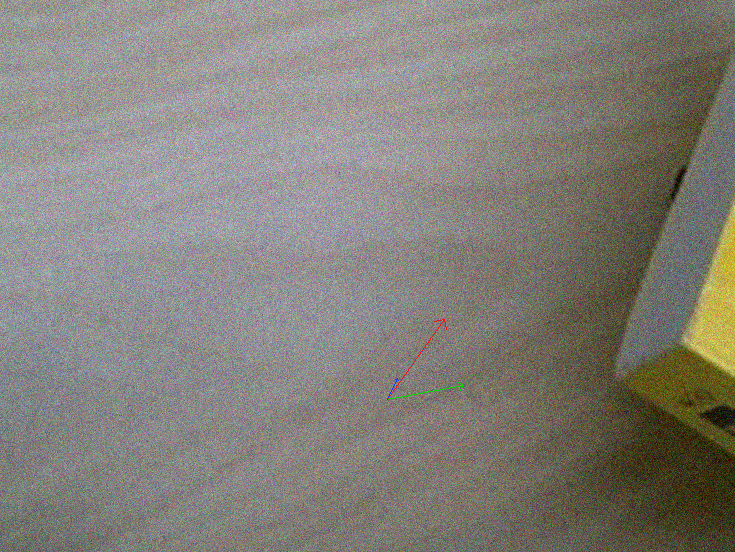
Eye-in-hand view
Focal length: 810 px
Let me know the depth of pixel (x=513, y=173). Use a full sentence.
The scene depth at pixel (x=513, y=173) is 167 millimeters.
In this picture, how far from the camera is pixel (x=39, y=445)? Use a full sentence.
In this image, the depth of pixel (x=39, y=445) is roughly 110 millimeters.
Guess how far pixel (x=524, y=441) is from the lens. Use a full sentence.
The distance from the camera to pixel (x=524, y=441) is 140 millimeters.
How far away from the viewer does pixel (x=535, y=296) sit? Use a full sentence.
In this image, the depth of pixel (x=535, y=296) is roughly 155 millimeters.
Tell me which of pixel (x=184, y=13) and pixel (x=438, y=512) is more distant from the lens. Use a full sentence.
Of the two, pixel (x=184, y=13) and pixel (x=438, y=512), the farther is pixel (x=184, y=13).
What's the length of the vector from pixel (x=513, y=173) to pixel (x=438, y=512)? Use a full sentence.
The distance separating pixel (x=513, y=173) and pixel (x=438, y=512) is roughly 72 millimeters.
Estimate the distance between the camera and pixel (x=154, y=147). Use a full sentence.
Pixel (x=154, y=147) lies at roughly 140 millimeters from the camera.
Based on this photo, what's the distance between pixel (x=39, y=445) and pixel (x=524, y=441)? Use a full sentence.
A string stretched from pixel (x=39, y=445) to pixel (x=524, y=441) would measure 79 millimeters.
